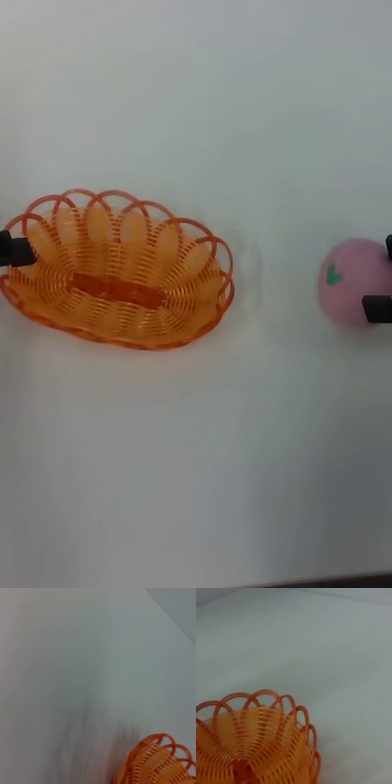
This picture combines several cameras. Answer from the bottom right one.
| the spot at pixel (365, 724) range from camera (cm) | 40.9 |
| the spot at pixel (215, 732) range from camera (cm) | 41.2 |
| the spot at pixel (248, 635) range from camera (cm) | 68.0 |
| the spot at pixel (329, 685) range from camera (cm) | 48.9 |
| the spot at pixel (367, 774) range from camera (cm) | 35.0 |
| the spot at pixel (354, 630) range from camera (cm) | 60.6 |
